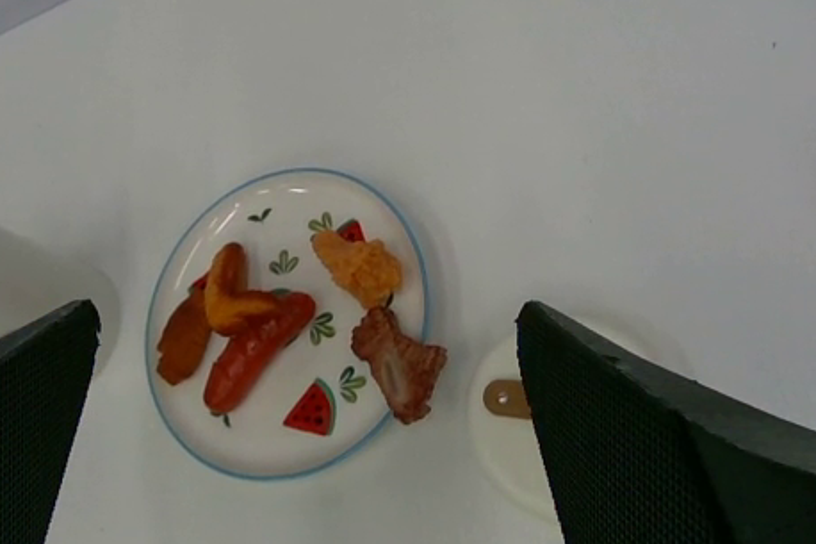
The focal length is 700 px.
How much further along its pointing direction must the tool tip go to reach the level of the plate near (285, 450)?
83 mm
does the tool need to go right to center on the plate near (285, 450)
No
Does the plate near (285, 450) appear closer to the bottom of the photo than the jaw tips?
Yes
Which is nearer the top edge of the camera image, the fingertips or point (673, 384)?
The fingertips
